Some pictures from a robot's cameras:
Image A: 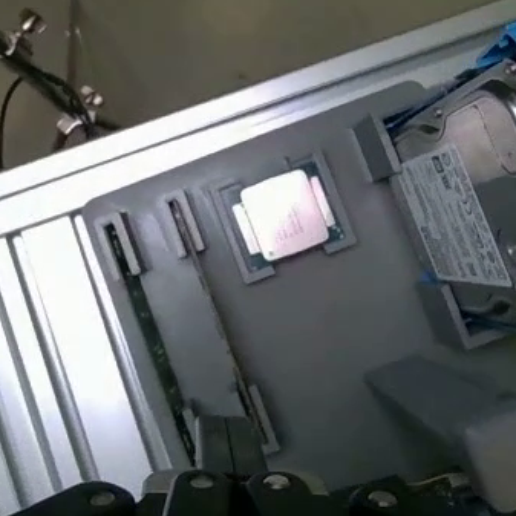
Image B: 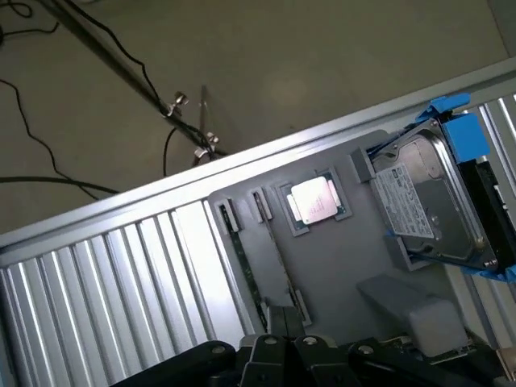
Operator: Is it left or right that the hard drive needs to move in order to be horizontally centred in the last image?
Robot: Left
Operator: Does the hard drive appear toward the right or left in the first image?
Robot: Right
